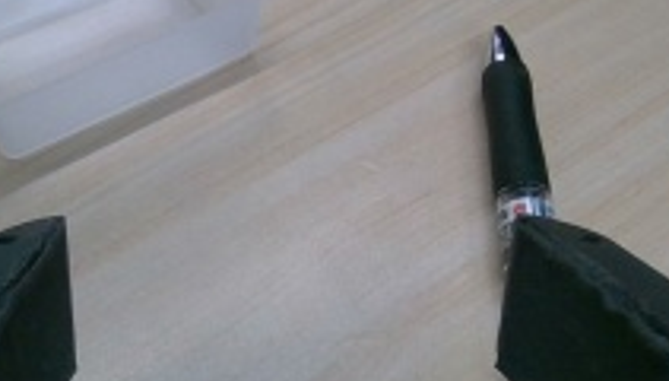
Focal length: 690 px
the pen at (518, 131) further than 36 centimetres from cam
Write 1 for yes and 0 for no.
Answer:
0
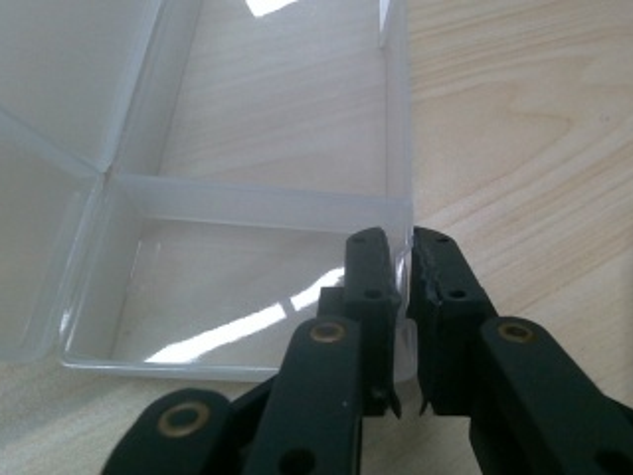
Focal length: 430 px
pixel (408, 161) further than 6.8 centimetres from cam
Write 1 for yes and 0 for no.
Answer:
1
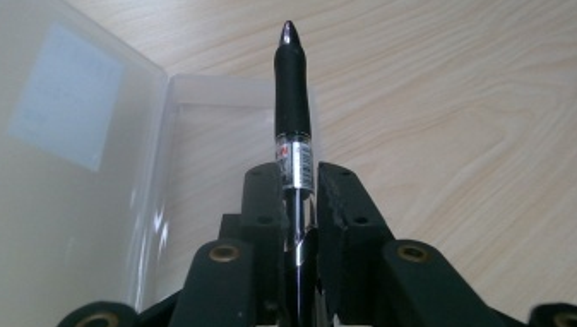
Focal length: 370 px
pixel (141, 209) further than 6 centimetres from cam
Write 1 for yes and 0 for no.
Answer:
1
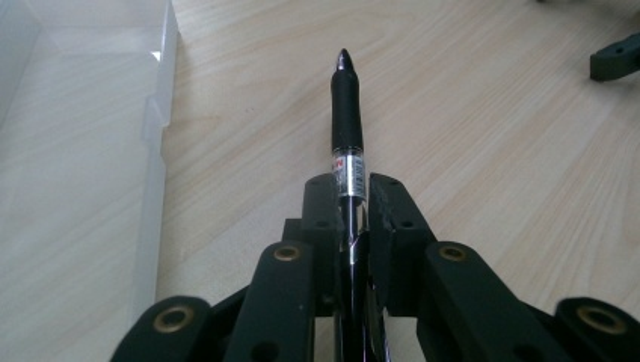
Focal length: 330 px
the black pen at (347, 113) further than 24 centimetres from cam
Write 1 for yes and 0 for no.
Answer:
0
